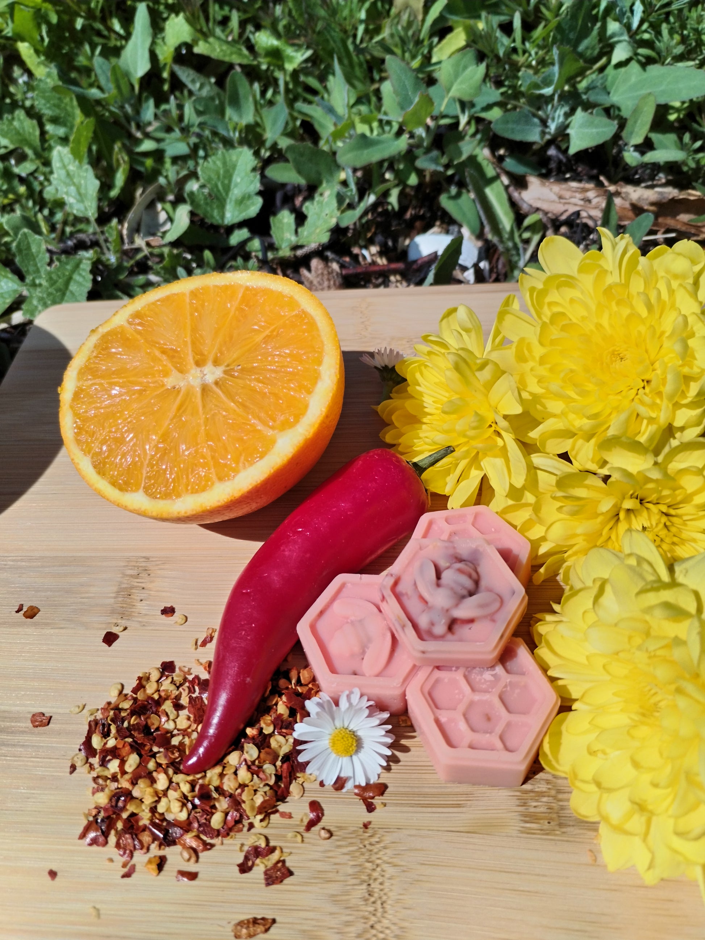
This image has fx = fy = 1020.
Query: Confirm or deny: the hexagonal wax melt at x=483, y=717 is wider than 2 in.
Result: No
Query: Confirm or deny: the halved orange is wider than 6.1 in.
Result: No
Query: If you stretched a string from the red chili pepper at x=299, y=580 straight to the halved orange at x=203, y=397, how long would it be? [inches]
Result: approx 2.3 in
